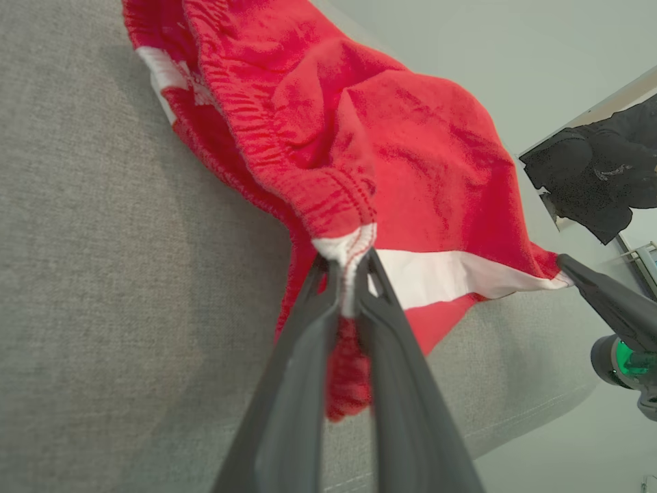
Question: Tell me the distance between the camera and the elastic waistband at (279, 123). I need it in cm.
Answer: About 13.5 centimetres.

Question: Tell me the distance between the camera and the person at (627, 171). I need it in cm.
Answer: About 130.8 centimetres.

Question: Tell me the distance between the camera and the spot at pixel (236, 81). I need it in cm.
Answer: About 13.8 centimetres.

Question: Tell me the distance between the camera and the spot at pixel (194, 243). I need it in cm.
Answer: About 13.7 centimetres.

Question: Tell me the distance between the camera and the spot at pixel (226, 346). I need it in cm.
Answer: About 13.3 centimetres.

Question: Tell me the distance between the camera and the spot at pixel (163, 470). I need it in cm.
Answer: About 11.2 centimetres.

